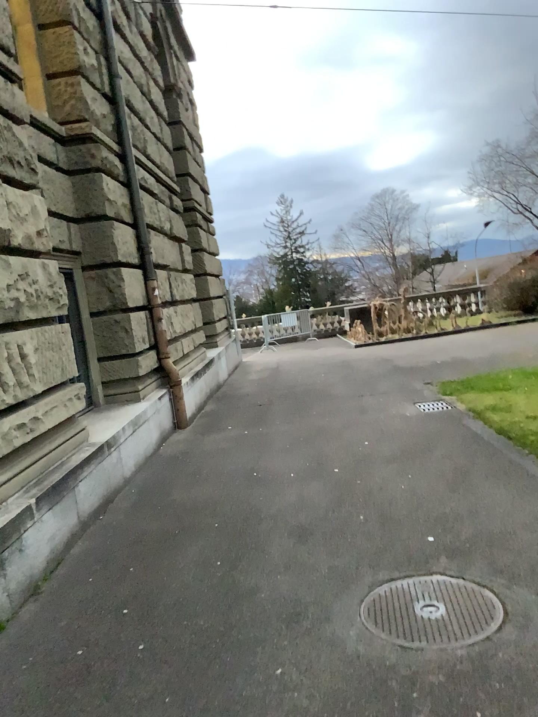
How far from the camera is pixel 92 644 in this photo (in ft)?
9.10

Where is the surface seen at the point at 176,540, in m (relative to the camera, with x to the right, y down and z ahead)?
(-0.60, 1.24, 3.91)

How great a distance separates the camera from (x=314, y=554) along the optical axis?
11.5ft

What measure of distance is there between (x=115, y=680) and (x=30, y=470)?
1769 mm

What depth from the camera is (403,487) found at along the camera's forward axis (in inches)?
176

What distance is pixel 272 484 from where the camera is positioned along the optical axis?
194 inches

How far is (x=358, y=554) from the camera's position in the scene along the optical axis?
3449 millimetres

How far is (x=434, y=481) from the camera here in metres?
4.50

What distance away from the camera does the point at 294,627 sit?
108 inches

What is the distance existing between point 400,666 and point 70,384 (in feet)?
10.9

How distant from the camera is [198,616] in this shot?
9.63 feet

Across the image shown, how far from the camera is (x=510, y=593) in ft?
9.29

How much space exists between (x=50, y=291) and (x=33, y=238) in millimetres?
417

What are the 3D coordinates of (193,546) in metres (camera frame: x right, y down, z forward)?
(-0.47, 1.25, 3.80)

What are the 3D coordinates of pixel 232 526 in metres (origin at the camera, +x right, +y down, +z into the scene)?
(-0.24, 1.20, 4.07)

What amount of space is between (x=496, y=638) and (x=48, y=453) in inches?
119
